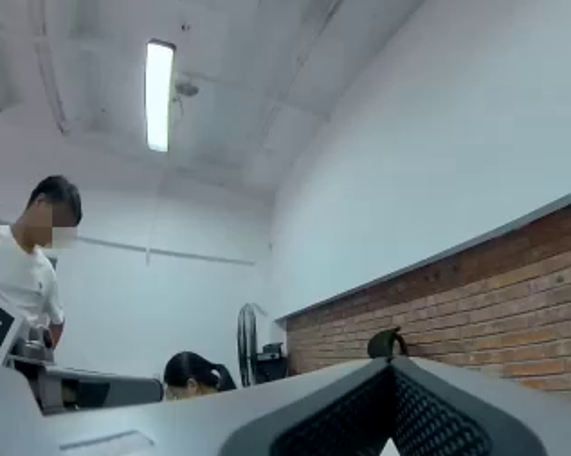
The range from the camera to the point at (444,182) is 39 in.
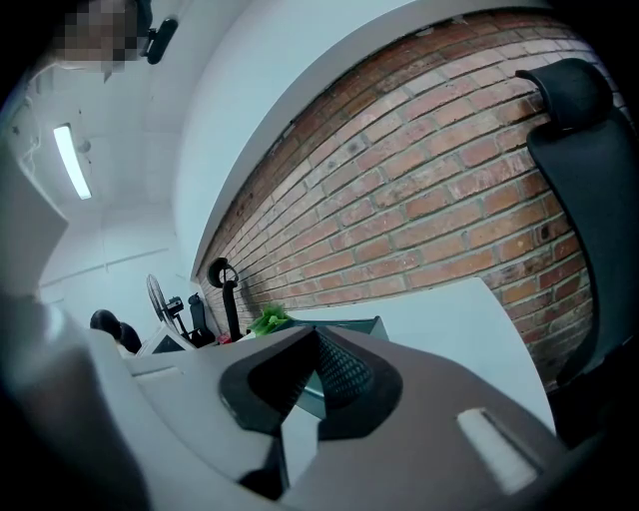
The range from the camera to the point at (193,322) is 70 in.
